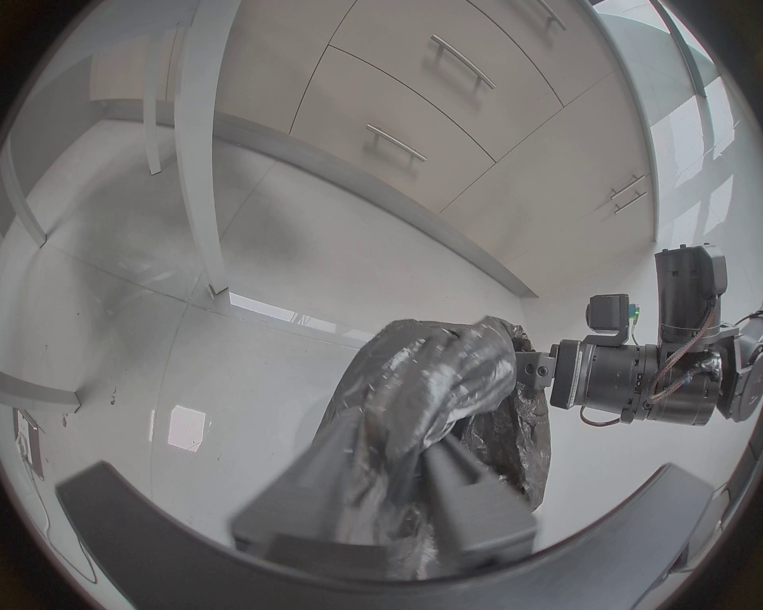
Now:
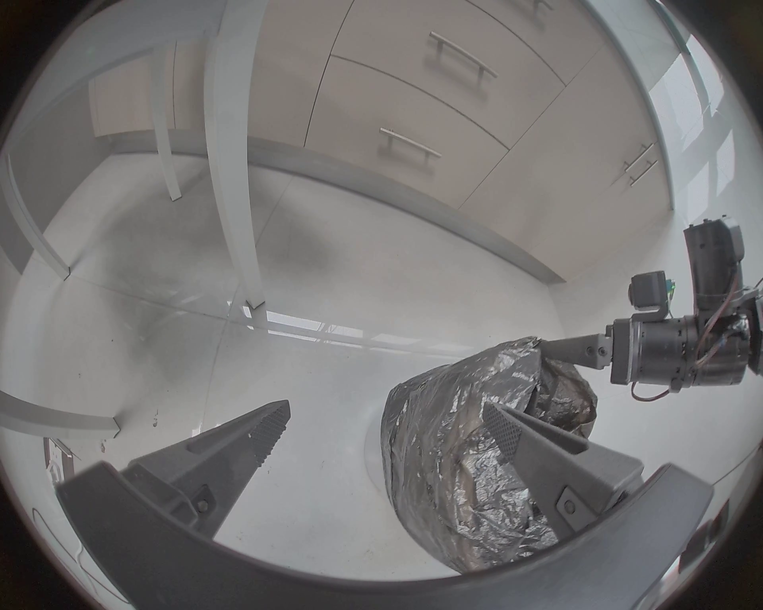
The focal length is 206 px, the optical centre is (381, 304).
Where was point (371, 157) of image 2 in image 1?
[356, 152]
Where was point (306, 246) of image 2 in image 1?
[277, 234]
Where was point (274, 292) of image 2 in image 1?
[238, 278]
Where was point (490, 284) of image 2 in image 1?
[461, 292]
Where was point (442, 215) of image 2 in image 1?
[421, 218]
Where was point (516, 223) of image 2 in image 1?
[494, 235]
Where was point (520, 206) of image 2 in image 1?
[500, 219]
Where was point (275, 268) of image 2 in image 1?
[243, 254]
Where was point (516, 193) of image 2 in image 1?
[497, 205]
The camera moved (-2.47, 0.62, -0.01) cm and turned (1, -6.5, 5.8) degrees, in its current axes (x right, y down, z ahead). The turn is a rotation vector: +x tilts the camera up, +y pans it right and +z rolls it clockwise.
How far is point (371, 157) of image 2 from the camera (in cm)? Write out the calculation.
In image 1: (356, 152)
Lens distortion: too large to triangulate
Depth by eye ≈ 44.1 cm
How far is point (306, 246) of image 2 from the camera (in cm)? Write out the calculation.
In image 1: (277, 234)
Lens distortion: too large to triangulate
Depth by eye ≈ 42.3 cm
